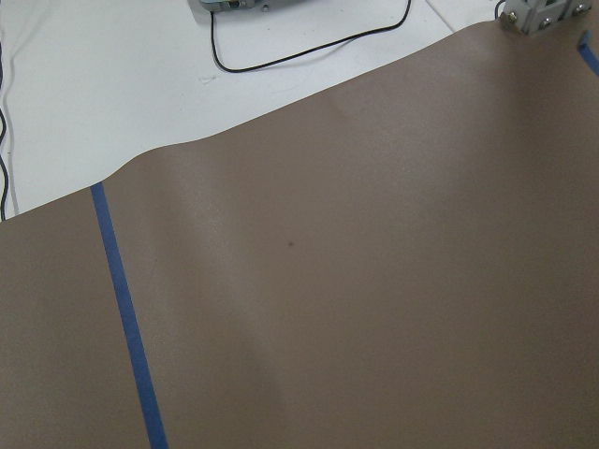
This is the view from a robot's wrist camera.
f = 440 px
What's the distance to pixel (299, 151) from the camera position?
It's about 33.9 centimeters away.
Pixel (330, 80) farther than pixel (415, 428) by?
Pixel (330, 80) sits 26.0 centimeters further back.
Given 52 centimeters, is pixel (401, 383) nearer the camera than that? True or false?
True
